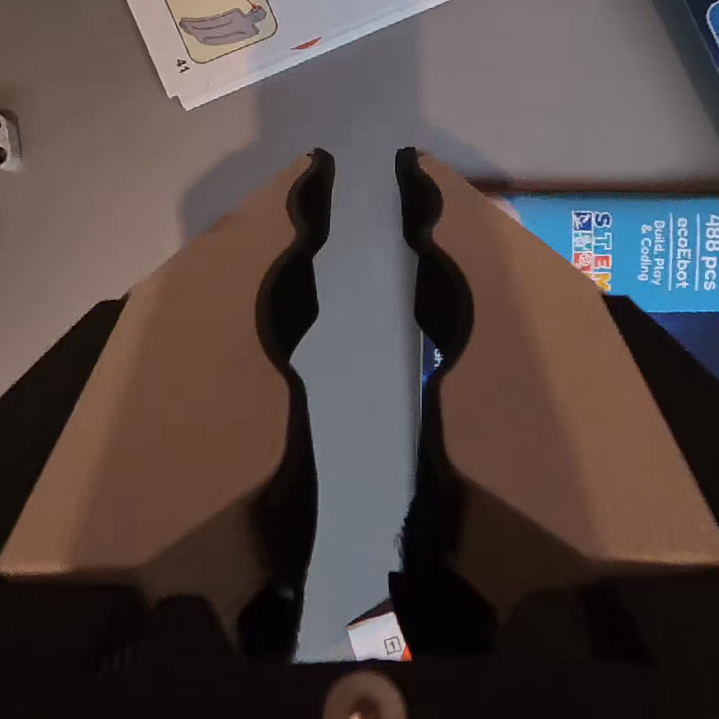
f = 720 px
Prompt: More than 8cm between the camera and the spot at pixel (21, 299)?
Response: yes

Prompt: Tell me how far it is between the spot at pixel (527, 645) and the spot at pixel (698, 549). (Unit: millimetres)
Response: approximately 19mm

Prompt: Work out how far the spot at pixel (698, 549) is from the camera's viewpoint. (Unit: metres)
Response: approximately 0.069m

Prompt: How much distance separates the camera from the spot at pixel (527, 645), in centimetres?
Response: approximately 6.3cm

